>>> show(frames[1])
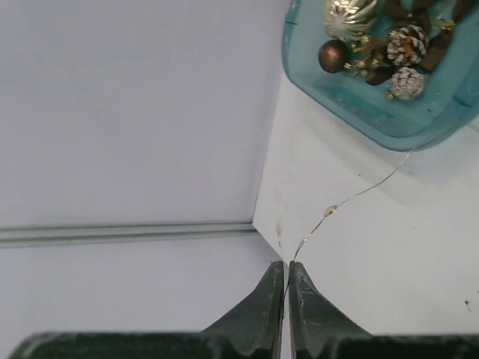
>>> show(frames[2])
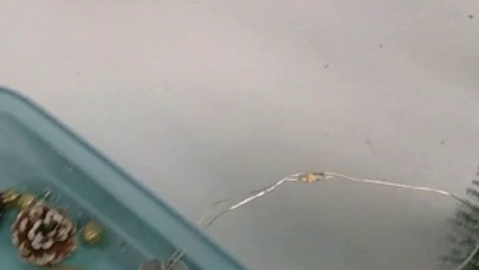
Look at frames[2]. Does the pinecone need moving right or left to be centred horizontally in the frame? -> Right.
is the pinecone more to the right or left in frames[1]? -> Right.
